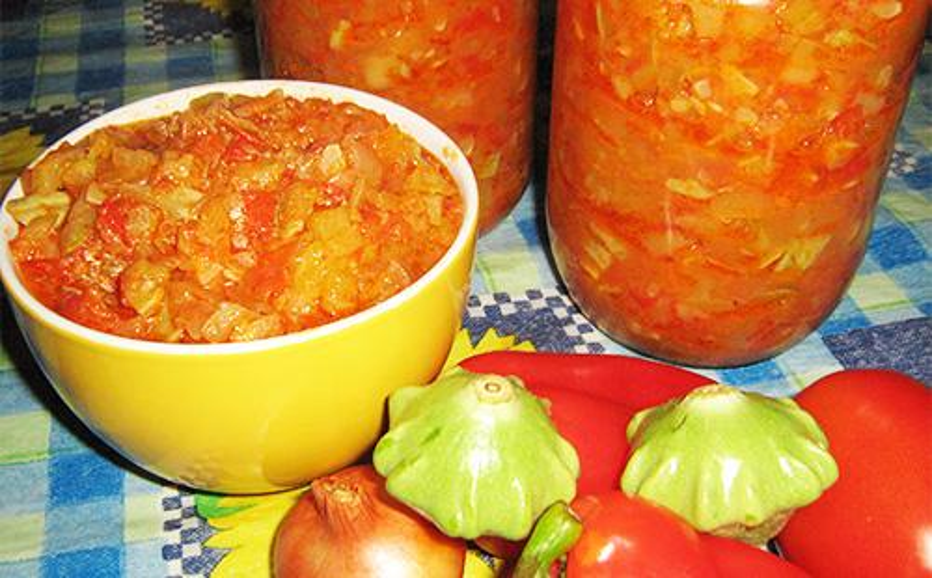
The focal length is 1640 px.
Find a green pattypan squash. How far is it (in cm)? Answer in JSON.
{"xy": [729, 461], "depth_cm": 48.0}
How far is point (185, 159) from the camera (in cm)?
52.9
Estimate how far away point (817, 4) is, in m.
0.50
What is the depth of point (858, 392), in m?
0.53
